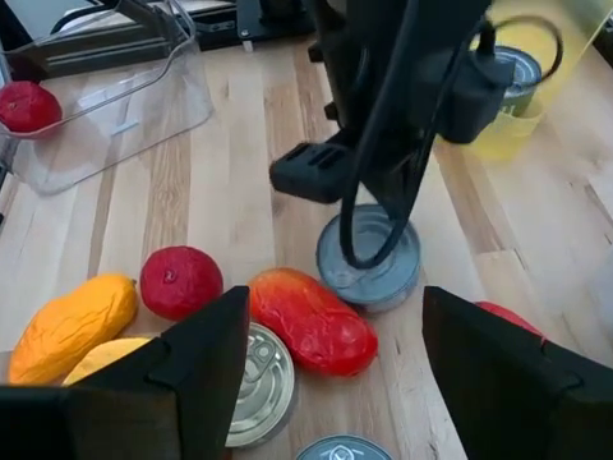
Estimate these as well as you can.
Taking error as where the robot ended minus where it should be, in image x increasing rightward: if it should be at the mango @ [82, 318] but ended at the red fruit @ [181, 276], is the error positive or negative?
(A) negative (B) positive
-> (B) positive
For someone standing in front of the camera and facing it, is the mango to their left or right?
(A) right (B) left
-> (A) right
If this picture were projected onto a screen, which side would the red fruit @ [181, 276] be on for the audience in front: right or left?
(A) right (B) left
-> (B) left
